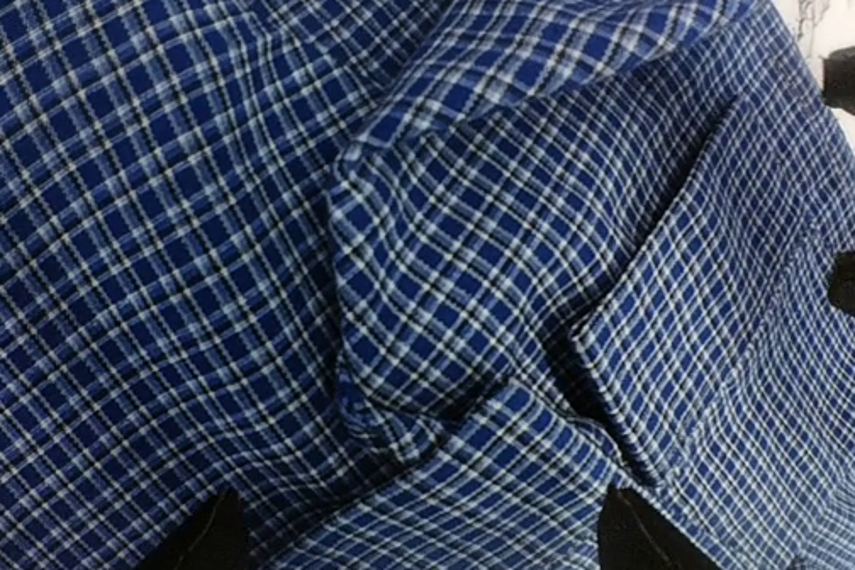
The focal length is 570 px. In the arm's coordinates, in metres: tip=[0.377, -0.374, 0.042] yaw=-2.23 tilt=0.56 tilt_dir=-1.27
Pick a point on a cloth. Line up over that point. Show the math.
Cloth: at (375, 173)
Where the gripper would land: (414, 515)
Offset right in the image ≈ -0.006 m
Offset up in the image ≈ 0.063 m
Image right, in the arm's axes = (cos(yaw), sin(yaw)) = (cos(-2.23), sin(-2.23)) = (-0.612, -0.790)
Image up, in the arm's axes = (-sin(yaw), cos(yaw)) = (0.790, -0.612)
Move = offset right × image right + offset up × image up = -0.006 × (-0.612, -0.790) + 0.063 × (0.790, -0.612) = (0.053, -0.034) m
New position = tip + move = (0.377, -0.374) + (0.053, -0.034) = (0.430, -0.408) m
Length of the move = √(0.053² + (-0.034)²) = 0.063 m
Already lined up (within 0.02 m)? 0.063 ≥ 0.02, so no
